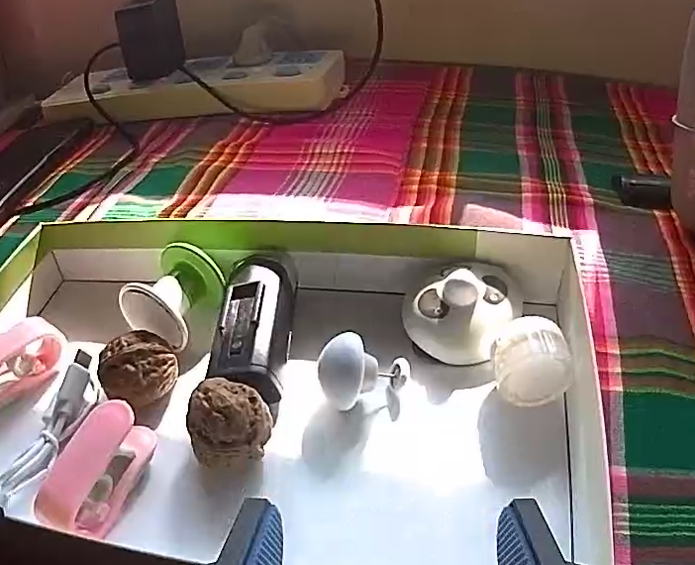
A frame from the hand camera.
Prompt: Which has the larger distance to the camera, the point at [612, 7] or the point at [68, 386]? Format: JSON
Response: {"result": "point at [612, 7]"}

Prompt: From the camera's point of view, which is nearer: the point at [284, 186] or the point at [470, 280]? Format: JSON
Response: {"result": "point at [470, 280]"}

Prompt: Tell me how far into the scene the point at [473, 110] sits, measured from the camera. (Unit: millimetres) Format: JSON
Response: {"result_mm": 423}

Prompt: Which is the more distant of the point at [480, 474] and the point at [624, 106]? Format: JSON
Response: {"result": "point at [624, 106]"}

